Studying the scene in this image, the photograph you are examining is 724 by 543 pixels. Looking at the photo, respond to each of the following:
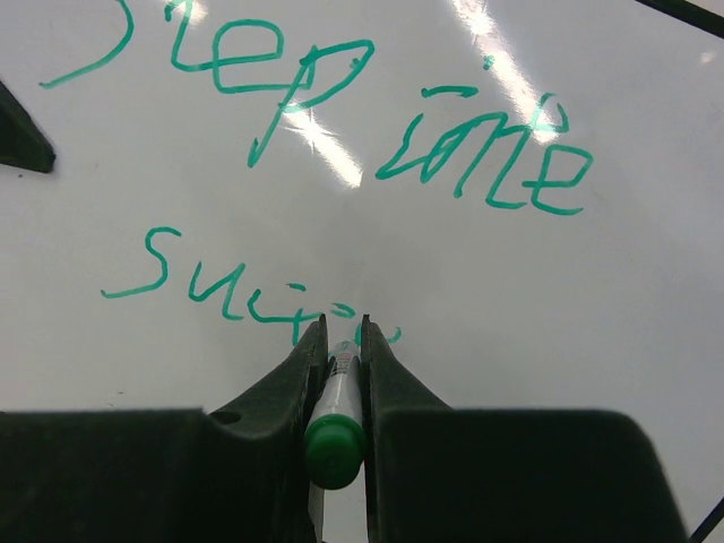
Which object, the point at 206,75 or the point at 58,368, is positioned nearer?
the point at 206,75

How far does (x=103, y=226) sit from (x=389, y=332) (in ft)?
0.458

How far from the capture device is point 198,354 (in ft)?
0.699

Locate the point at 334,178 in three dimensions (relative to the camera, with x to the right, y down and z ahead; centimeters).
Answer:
(-1.3, -4.1, 18.9)

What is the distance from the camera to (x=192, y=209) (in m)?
0.197

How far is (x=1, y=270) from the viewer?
208mm

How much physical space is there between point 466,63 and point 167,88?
12.4 centimetres

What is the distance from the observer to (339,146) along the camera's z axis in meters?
0.186

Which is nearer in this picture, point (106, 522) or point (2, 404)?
point (106, 522)

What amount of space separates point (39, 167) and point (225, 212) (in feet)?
0.278

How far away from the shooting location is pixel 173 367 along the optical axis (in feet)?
0.704

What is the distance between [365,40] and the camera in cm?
17.4

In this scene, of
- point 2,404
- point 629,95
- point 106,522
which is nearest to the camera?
point 106,522

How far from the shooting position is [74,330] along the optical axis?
0.213m

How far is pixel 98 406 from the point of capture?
0.721ft

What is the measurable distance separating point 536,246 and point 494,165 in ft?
0.128

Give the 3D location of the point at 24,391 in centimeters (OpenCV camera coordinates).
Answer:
(-17.1, 5.9, 22.0)

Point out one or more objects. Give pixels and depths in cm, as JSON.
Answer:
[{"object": "green marker", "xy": [336, 447], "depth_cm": 7.8}]
